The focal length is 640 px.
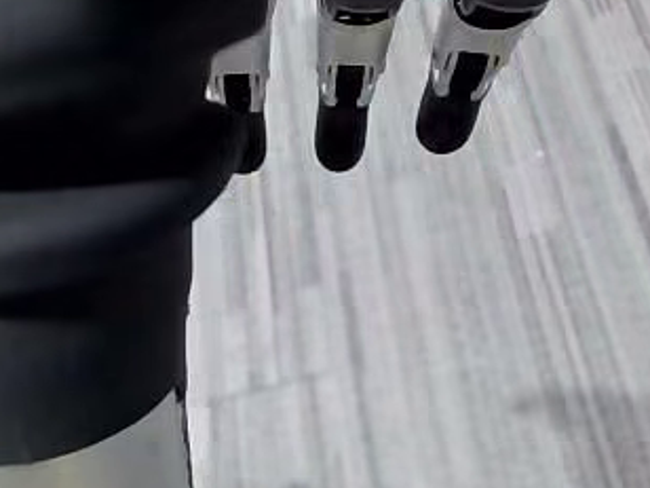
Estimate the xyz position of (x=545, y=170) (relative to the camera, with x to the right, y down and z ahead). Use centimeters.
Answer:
(21.8, -7.3, 67.0)

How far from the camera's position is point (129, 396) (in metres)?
0.059

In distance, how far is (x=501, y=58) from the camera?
0.513 ft

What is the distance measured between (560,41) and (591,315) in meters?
0.307

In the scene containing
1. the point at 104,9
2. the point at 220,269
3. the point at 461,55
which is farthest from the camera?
the point at 220,269

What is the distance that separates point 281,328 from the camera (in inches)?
27.56

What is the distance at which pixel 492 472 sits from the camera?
1.857 feet

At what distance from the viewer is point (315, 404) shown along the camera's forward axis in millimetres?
648

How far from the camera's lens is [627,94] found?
0.676 meters

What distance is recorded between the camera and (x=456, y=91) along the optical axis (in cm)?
17.0

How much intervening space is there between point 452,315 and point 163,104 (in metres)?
0.604

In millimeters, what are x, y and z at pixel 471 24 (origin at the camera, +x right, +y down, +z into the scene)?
(29, -43, 135)

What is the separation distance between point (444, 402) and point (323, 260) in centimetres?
20.3

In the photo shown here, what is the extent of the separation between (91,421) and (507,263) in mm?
617

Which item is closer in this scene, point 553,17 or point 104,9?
point 104,9

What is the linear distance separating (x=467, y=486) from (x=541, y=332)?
6.12 inches

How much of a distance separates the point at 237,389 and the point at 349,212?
0.232 metres

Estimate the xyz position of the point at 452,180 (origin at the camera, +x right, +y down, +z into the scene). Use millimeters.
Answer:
(133, -66, 697)

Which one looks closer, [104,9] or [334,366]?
[104,9]

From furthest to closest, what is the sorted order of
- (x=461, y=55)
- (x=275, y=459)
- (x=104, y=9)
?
(x=275, y=459), (x=461, y=55), (x=104, y=9)

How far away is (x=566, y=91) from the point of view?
69.9 cm

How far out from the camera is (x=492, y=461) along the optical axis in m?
0.569
